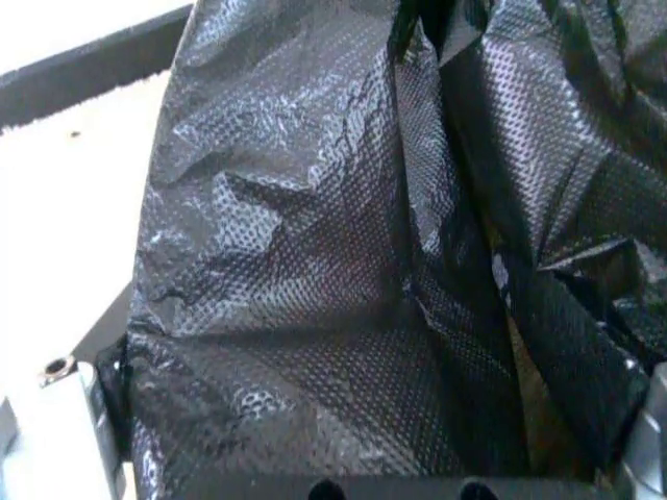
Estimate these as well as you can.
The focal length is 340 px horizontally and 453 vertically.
<question>Does the point at column 75, row 173 fall at a range of less than 50 centimeters from the camera? Return a boolean.</question>
<answer>true</answer>
<question>how far away is the point at column 32, row 198 from the point at column 75, row 173
Measure in centimetres.</question>
<answer>5</answer>
<question>Tell me the distance from the camera to the point at column 79, row 126. Measure in centimetres.</question>
<answer>39</answer>
<question>How far away does the point at column 32, row 252 sit from the point where this was shot? Measure in centimetres.</question>
<answer>36</answer>
<question>What's the distance to the point at column 133, row 124 from the camera position? Measure in centimetres.</question>
<answer>39</answer>
<question>Any idea how far the point at column 133, row 124 is from the point at column 5, row 205? Measure in centimetres.</question>
<answer>15</answer>
<question>Given 20 centimeters, is the point at column 32, row 198 nearer the camera than that? Return a boolean.</question>
<answer>false</answer>
